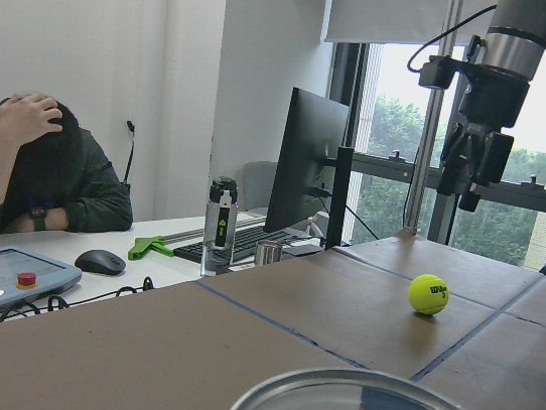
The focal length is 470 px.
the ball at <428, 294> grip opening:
6.7 centimeters
